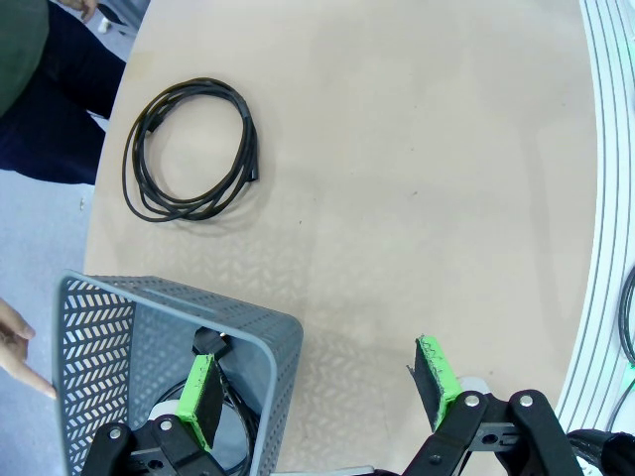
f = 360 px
Relative to the camera, the plug at <210, 344> sits at a depth of 13 inches.
Relative to the camera, the spot at pixel <495, 117> sits at a depth of 13 inches.
Relative to the camera, the spot at pixel <59, 52> sits at a depth of 20 inches.
Relative to the camera, the spot at pixel <62, 330> sits at a depth of 11 inches.
Relative to the camera, the spot at pixel <522, 230> sits at a depth of 13 inches.
